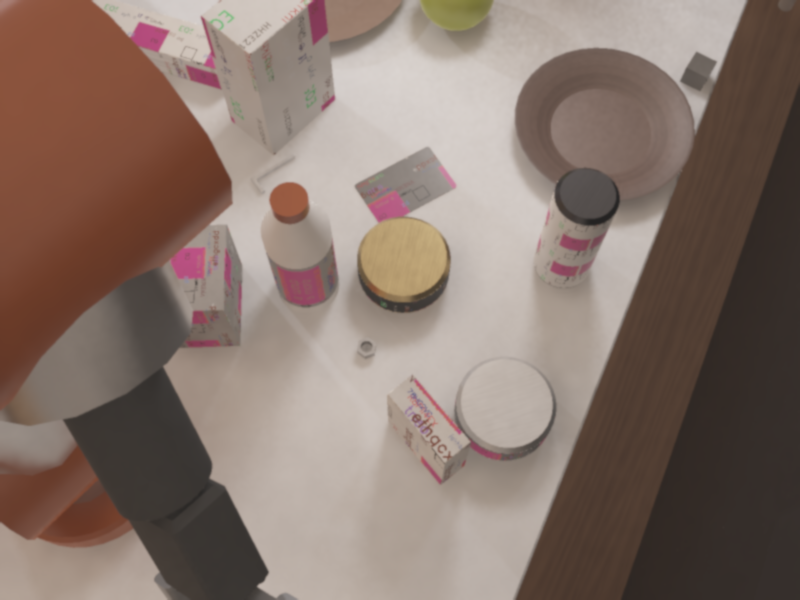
* **the can at <505, 408> aperture needed:** 8.4cm
* **closer to viewer the can at <505, 408> vs the card:** the can
* **the card size along longest axis:** 8.6cm
